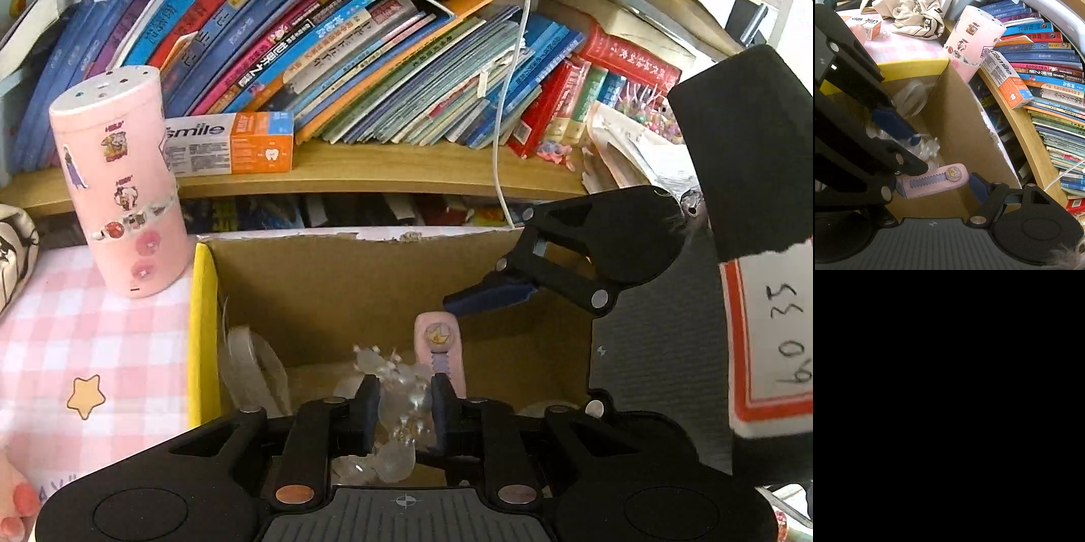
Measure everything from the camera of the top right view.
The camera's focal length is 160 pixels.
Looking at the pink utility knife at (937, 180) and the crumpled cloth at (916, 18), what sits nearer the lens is the pink utility knife.
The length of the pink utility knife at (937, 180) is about 6.8 cm.
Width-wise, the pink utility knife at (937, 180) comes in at 2.1 cm.
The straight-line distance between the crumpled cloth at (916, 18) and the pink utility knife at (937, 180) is 41.7 cm.
